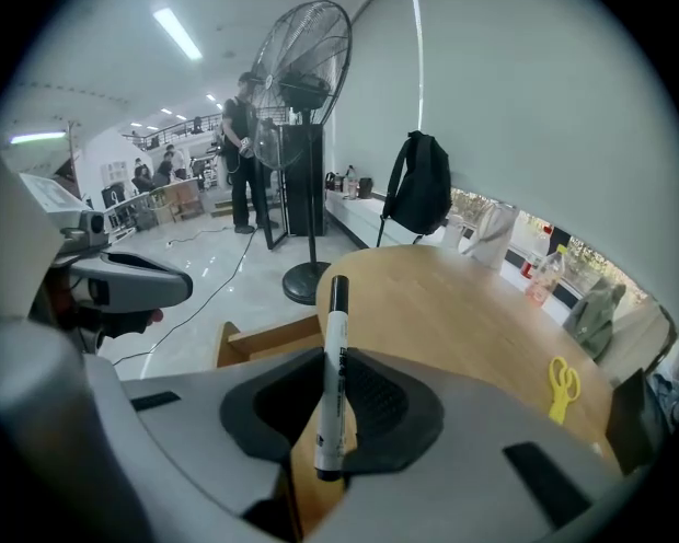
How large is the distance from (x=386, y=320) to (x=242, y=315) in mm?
845

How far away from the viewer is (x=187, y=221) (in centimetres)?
243.8

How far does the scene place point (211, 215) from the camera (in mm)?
2536

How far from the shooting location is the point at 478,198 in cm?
58.8

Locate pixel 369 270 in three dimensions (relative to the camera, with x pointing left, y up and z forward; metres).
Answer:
(-0.069, 0.001, 0.375)

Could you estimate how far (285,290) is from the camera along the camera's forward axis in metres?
0.967

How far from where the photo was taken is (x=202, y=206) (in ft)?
9.072

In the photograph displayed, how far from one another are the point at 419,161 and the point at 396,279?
0.590 meters

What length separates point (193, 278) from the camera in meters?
1.061

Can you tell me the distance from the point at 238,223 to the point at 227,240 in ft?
0.874

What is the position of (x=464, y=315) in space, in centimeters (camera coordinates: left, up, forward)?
(-23.0, -8.2, 25.7)

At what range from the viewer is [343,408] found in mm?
95

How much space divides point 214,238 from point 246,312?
1478mm

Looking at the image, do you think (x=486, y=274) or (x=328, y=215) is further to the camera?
(x=328, y=215)

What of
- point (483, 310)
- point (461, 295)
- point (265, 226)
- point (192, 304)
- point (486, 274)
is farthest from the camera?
point (265, 226)

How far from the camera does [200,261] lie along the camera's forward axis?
4.209 ft

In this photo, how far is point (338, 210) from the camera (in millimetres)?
1816

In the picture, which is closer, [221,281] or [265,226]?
[221,281]

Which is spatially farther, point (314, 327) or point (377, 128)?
point (377, 128)

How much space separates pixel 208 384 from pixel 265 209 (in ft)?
4.542

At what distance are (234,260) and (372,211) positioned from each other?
1210 mm

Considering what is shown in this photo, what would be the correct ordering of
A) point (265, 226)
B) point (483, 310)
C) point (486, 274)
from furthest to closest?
point (265, 226)
point (486, 274)
point (483, 310)

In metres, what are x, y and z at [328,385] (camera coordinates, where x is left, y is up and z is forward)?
(0.008, -0.078, 0.100)
